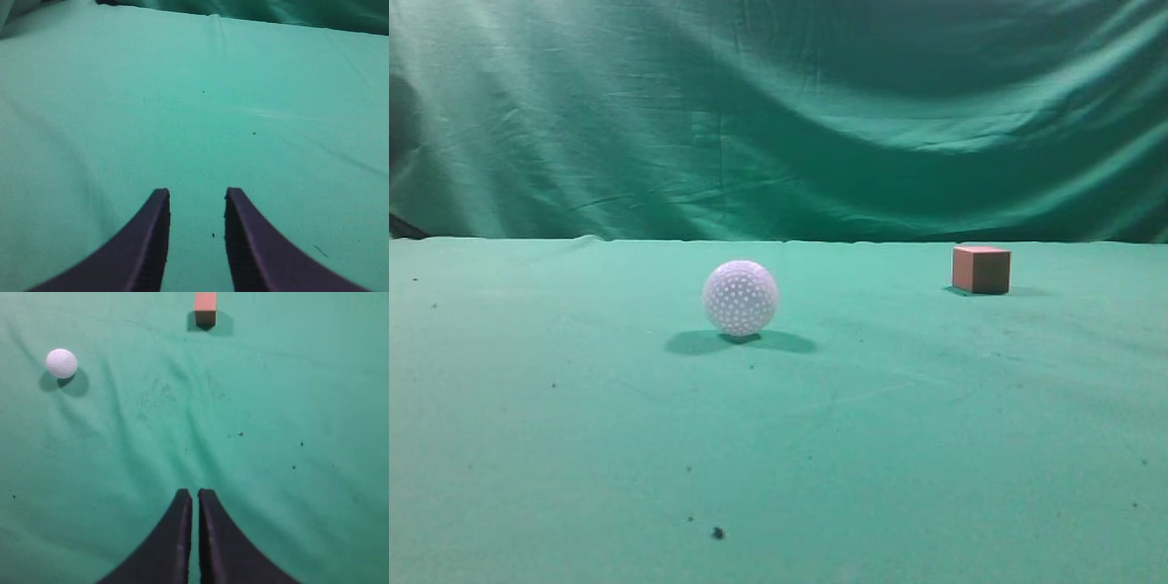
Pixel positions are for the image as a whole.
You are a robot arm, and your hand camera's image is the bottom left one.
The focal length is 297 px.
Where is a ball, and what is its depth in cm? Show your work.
Pixel: (61, 362)
Edge pixels: (61, 349), (61, 379)
Size in the image = 379 - 349 = 30 px
Real size ≈ 4.0 cm
Depth = focal length × real size / size in the image = 297 × 4.0 / 30 = 39.6 cm
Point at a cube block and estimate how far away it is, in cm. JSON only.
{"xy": [205, 308], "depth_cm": 42.3}
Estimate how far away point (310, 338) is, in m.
0.426
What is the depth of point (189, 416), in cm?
39.9
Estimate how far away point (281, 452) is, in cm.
37.4
